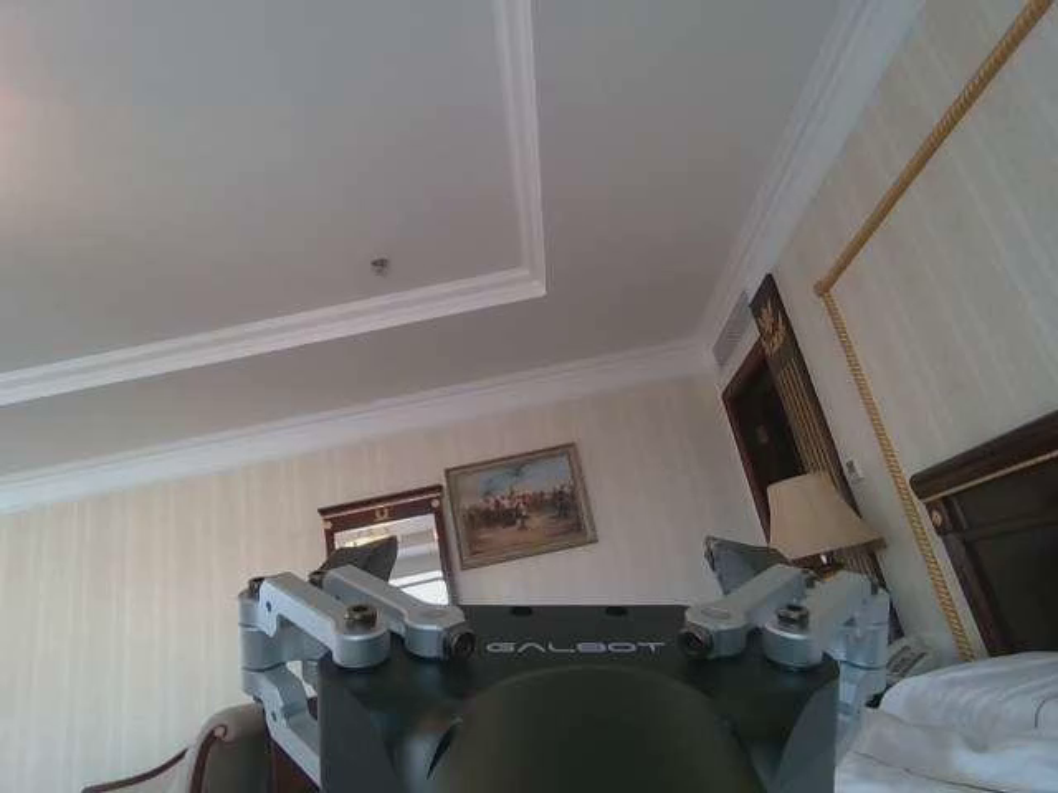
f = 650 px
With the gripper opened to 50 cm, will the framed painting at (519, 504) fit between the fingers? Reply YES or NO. NO.
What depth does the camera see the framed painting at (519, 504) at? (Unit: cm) Depth: 379 cm.
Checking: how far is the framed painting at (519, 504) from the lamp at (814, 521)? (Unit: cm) Straight line: 181 cm.
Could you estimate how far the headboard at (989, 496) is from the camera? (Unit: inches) It's 68 in away.
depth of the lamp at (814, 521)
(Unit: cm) I'd estimate 233 cm.
